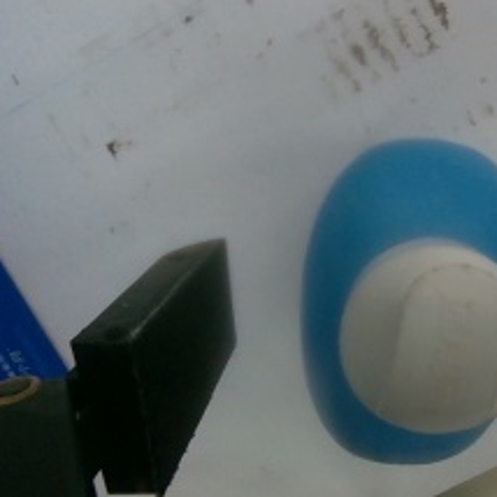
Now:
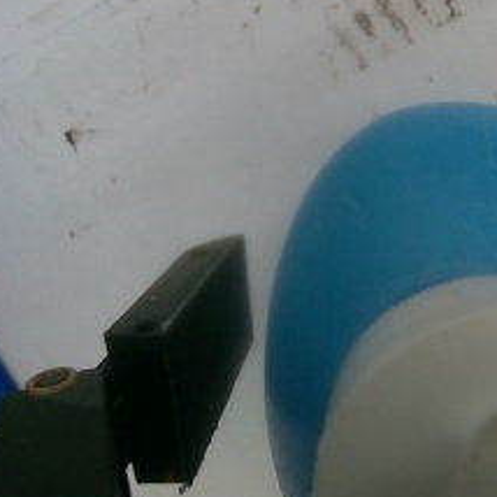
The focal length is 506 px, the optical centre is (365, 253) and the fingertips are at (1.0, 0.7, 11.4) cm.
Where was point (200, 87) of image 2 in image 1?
[222, 106]
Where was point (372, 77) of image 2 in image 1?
[365, 99]
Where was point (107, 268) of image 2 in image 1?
[142, 259]
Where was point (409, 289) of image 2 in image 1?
[386, 245]
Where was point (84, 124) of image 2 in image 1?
[124, 137]
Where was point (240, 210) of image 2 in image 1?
[256, 210]
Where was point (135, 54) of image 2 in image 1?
[167, 79]
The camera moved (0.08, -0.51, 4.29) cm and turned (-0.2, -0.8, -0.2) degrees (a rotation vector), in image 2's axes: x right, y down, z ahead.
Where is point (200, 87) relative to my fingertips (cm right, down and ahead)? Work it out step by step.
Match in image 1: (222, 106)
Lens distortion: small
Corrected for the turn = (222, 106) rotated by (0.2, 0.8, 0.2) degrees = (230, 104)
Parallax in x = 230 - 200 = 30 px
Pixels from centre = 230 - 365 = -135 px
Depth = (focal length * move right - pixels from centre * move ahead) / parallax = (506 * 0.08 - (-135) * 4.29) / 30 = (40.48 - (-579.15)) / 30 = 619.63 / 30 = 20.7 cm
Right of the camera = (x - centre x) * depth / focal length = (200 - 365) * 20.7 / 506 = -6.8 cm
Down from the camera = (y - centre y) * depth / focal length = (87 - 253) * 20.7 / 506 = -6.8 cm
Offset = (right, down, depth) - fingertips = (-6.8, -6.8, 20.7) - (1.0, 0.7, 11.4) = (-7.8, -7.5, 9.3) cm
Would the fingertips close on that exact spot? no
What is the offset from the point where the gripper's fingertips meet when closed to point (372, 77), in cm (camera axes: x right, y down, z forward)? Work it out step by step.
Match in image 1: (365, 99)
Lens distortion: small
Corrected for the turn = (365, 99) rotated by (0.2, 0.8, 0.2) degrees = (373, 97)
Parallax in y = 97 - 77 = 20 px
Pixels from centre = 97 - 253 = -156 px
Depth = (focal length * move down - pixels from centre * move ahead) / parallax = (506 * (-0.51) - (-156) * 4.29) / 20 = (-258.06 - (-669.24)) / 20 = 411.18 / 20 = 20.6 cm
Right of the camera = (x - centre x) * depth / focal length = (372 - 365) * 20.6 / 506 = 0.3 cm
Down from the camera = (y - centre y) * depth / focal length = (77 - 253) * 20.6 / 506 = -7.2 cm
Offset = (right, down, depth) - fingertips = (0.3, -7.2, 20.6) - (1.0, 0.7, 11.4) = (-0.7, -7.9, 9.2) cm
Would the fingertips close on that exact spot? no
